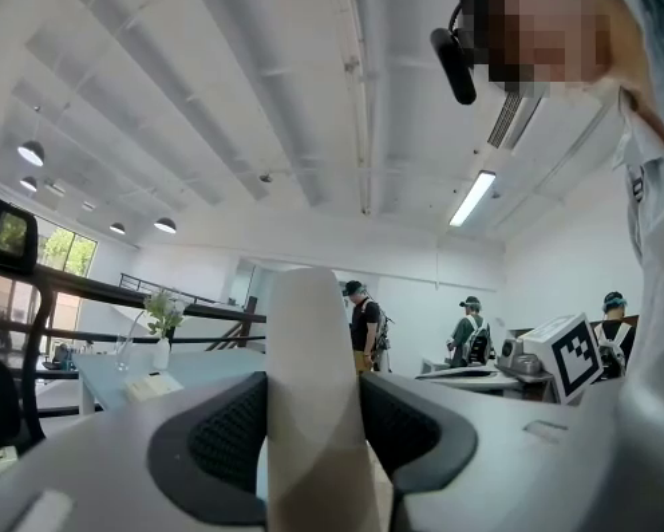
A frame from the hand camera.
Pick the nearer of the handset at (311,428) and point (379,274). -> The handset at (311,428)
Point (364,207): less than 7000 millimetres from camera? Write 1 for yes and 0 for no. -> 1
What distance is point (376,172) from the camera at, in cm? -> Approximately 294.4 centimetres
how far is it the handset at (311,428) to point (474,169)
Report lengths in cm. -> Approximately 351.3 centimetres
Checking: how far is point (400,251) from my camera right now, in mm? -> Approximately 3892 millimetres
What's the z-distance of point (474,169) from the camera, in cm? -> Approximately 249.5 centimetres
